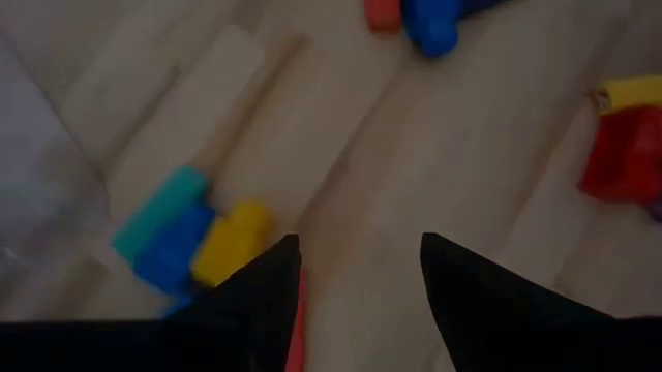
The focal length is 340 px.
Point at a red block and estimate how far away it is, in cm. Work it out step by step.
Location: (622, 175)
Opposite edges: (621, 111), (621, 202)
Size in the image = 202 − 111 = 91 px
True size ≈ 6.8 cm
Depth = focal length × true size ÷ size in the image = 340 × 6.8 ÷ 91 = 25.4 cm
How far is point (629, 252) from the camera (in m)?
0.257
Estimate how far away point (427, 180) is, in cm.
25.8
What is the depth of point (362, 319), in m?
0.245
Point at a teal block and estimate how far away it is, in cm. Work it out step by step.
Location: (182, 190)
Opposite edges: (119, 253), (200, 172)
Size in the image = √((200 − 119)² + (253 − 172)²) = 115 px
True size ≈ 7.4 cm
Depth = focal length × true size ÷ size in the image = 340 × 7.4 ÷ 115 = 21.9 cm
